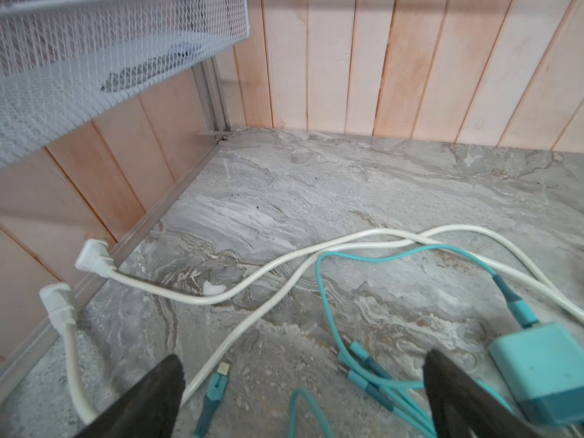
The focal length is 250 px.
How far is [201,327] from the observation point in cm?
19.8

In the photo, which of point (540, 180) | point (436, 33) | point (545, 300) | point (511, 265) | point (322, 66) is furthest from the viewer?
point (322, 66)

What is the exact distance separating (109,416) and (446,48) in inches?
18.47

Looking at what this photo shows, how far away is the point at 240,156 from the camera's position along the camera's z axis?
380 mm

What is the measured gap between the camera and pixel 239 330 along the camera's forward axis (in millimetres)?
174

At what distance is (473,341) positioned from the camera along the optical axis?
176 mm

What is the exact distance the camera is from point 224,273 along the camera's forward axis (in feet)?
0.764

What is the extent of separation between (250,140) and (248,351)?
1.031 feet

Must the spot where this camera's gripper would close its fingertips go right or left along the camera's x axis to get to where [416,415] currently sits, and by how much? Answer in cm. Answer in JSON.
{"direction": "right", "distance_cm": 7.2}

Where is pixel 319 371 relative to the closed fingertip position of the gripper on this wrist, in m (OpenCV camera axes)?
(0.016, 0.048, 0.077)

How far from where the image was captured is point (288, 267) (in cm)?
23.2

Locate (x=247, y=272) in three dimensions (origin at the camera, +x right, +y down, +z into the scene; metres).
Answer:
(-0.041, 0.047, 0.232)

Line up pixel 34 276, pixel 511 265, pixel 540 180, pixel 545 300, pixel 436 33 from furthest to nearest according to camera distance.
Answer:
pixel 436 33 → pixel 540 180 → pixel 34 276 → pixel 511 265 → pixel 545 300

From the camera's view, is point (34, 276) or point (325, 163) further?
point (325, 163)

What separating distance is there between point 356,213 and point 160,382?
235mm

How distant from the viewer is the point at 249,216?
28.5cm

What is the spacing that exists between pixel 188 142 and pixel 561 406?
0.471m

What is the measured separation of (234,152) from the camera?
38.8cm

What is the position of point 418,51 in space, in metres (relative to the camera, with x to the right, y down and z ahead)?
(0.184, -0.226, 0.350)

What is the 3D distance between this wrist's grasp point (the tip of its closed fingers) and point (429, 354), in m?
0.048

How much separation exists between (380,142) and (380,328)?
286mm

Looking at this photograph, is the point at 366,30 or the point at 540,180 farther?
the point at 366,30

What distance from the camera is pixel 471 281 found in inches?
8.22

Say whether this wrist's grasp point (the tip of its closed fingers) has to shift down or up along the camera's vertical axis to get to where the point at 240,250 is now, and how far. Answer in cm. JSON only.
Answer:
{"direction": "up", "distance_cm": 2.2}

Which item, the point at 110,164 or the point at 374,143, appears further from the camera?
the point at 374,143

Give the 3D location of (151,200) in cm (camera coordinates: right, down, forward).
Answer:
(-19.4, -2.3, 35.0)

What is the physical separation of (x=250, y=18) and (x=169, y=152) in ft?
0.746
